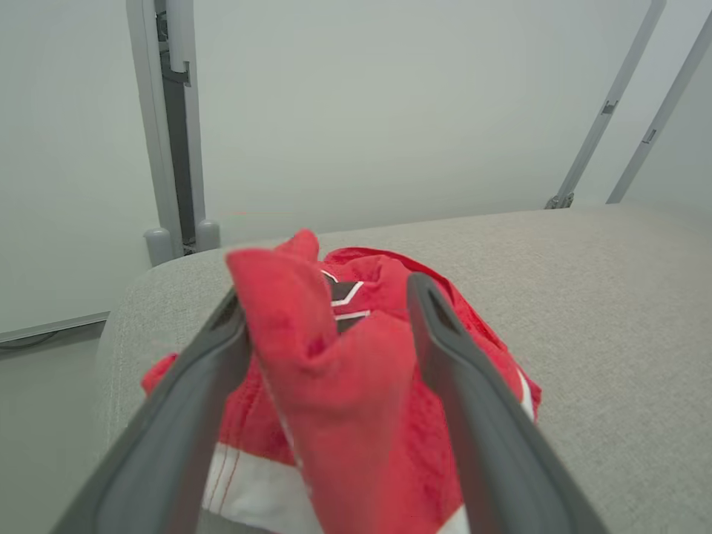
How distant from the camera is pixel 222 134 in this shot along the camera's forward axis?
1.864 feet

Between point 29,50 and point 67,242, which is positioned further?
point 67,242

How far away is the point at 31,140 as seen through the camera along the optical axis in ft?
1.452

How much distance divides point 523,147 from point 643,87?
0.300 metres

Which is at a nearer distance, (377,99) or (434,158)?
(377,99)

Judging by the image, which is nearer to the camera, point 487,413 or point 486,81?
point 487,413

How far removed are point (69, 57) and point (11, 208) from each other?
0.758 ft

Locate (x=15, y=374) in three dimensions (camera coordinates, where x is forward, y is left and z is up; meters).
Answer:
(0.582, 0.593, -0.189)

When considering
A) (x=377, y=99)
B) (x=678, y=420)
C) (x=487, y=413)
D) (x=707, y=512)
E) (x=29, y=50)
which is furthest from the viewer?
(x=377, y=99)

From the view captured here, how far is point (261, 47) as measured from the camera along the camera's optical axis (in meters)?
0.520

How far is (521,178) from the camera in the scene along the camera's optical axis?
3.368ft

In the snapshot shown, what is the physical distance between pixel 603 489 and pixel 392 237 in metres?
0.301

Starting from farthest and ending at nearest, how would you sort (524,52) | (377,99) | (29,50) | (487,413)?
1. (524,52)
2. (377,99)
3. (29,50)
4. (487,413)

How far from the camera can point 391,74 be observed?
2.112 feet

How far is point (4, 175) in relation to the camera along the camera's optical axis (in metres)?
0.448

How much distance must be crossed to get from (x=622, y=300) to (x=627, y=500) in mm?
238

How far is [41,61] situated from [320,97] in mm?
383

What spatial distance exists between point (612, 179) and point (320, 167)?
2.648ft

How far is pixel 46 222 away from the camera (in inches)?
20.03

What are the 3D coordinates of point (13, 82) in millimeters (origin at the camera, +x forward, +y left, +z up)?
(400, 416, 225)

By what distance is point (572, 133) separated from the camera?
3.337 feet

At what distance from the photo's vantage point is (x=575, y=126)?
3.277 feet

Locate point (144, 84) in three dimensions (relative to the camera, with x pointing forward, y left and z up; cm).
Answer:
(47.4, 29.0, 25.1)
